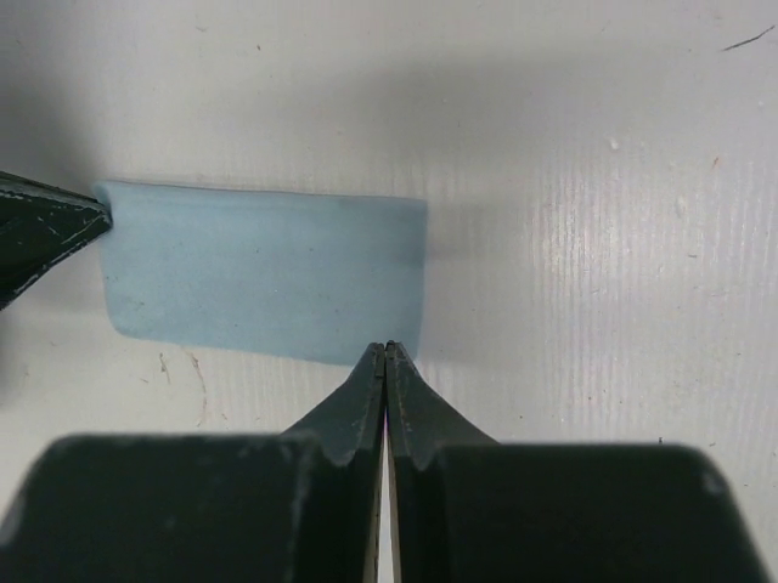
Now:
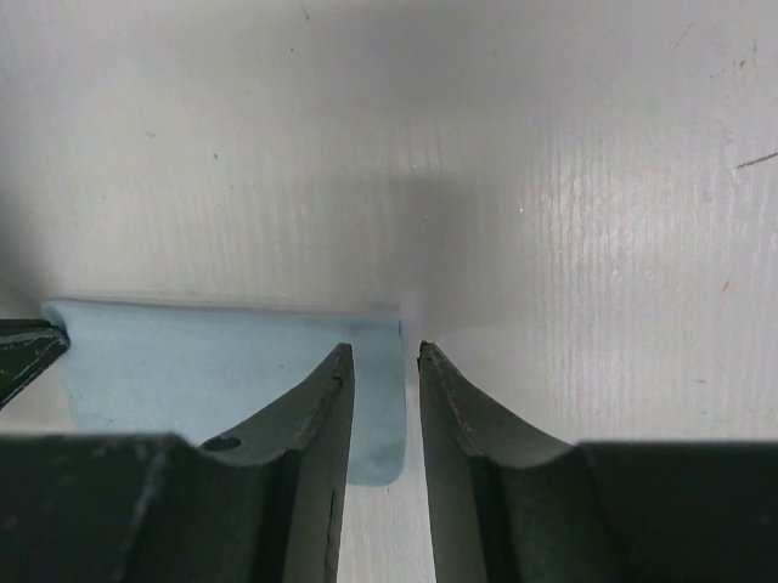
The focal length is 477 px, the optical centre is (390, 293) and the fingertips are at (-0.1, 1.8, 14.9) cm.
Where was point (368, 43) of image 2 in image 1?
out of view
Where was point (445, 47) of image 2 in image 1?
out of view
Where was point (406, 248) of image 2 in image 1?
[430, 131]
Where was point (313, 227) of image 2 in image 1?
[343, 115]
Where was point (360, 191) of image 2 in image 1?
[388, 80]
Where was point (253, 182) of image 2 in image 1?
[291, 73]
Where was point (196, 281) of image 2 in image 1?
[231, 166]
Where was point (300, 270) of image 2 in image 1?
[331, 155]
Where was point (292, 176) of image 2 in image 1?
[327, 66]
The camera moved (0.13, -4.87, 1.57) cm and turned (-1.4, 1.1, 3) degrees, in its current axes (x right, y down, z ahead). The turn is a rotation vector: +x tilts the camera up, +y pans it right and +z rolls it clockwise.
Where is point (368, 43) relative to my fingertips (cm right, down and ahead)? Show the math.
Match in image 1: out of view, so can't triangulate
Estimated depth ~ 14.0 cm
Right of the camera = (x - centre x) * depth / focal length = (368 - 390) * 14.0 / 477 = -0.6 cm
Down from the camera = (y - centre y) * depth / focal length = (43 - 293) * 14.0 / 477 = -7.3 cm
Offset = (right, down, depth) - fingertips = (-0.6, -7.3, 14.0) - (-0.1, 1.8, 14.9) = (-0.5, -9.1, -0.9) cm
Is that point where the fingertips would close? no
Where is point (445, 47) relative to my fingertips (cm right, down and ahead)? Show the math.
Match in image 1: out of view, so can't triangulate
Estimated depth ~ 13.5 cm
Right of the camera = (x - centre x) * depth / focal length = (445 - 390) * 13.5 / 477 = 1.6 cm
Down from the camera = (y - centre y) * depth / focal length = (47 - 293) * 13.5 / 477 = -7.0 cm
Offset = (right, down, depth) - fingertips = (1.6, -7.0, 13.5) - (-0.1, 1.8, 14.9) = (1.7, -8.8, -1.4) cm
Is that point where the fingertips would close? no
